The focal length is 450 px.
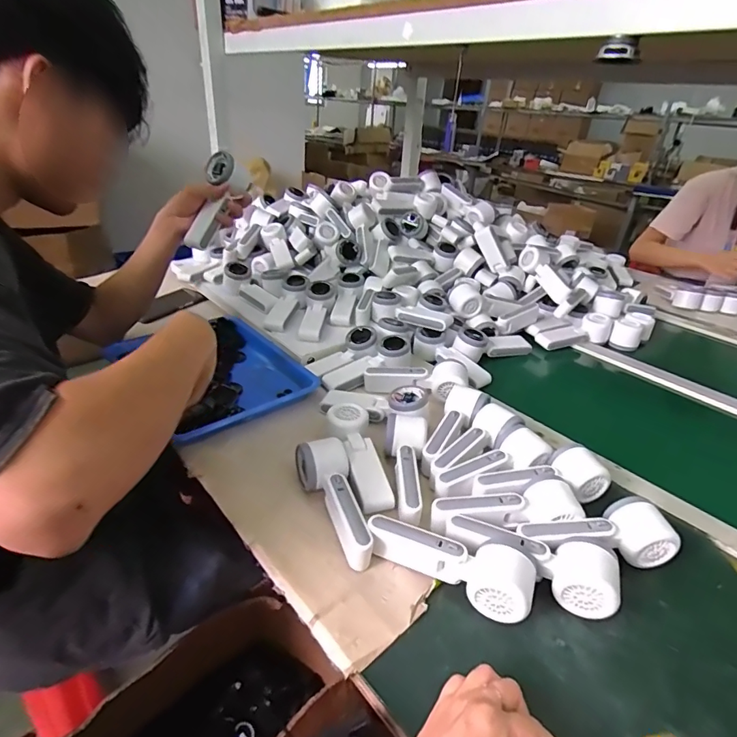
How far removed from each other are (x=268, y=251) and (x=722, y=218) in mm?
1431

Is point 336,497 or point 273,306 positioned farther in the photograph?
point 273,306

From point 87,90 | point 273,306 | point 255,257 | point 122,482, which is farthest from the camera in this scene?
point 255,257

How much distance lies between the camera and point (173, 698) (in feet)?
2.61

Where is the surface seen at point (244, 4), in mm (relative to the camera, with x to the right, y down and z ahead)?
(-283, -835, 1027)

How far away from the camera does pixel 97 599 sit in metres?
0.55

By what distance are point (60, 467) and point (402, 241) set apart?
942mm

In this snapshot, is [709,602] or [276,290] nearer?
[709,602]

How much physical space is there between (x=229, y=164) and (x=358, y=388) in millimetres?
437

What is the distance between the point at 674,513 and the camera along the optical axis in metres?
0.56

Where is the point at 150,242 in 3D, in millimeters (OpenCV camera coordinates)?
(-387, -225, 798)

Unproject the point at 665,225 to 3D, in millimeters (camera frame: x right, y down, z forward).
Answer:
(1007, -485, 1519)

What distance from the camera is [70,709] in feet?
2.42

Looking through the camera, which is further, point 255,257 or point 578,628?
point 255,257

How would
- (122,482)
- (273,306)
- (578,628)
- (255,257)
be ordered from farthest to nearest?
1. (255,257)
2. (273,306)
3. (578,628)
4. (122,482)

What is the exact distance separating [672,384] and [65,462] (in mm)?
961

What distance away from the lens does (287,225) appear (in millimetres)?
1132

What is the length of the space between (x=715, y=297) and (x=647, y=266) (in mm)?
511

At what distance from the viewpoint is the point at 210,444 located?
605mm

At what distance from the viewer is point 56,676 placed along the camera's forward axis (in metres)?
0.59

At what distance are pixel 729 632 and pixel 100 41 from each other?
3.299 feet

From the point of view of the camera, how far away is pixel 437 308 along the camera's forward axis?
0.92 metres

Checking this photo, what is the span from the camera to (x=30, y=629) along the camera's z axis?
0.52 metres
